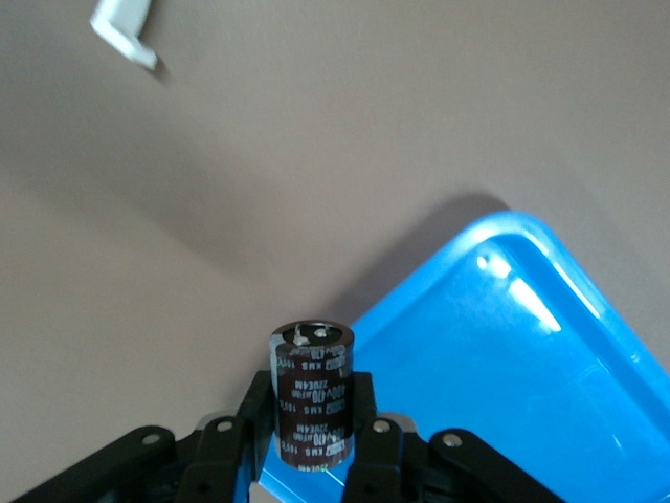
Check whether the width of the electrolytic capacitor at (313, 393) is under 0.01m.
No
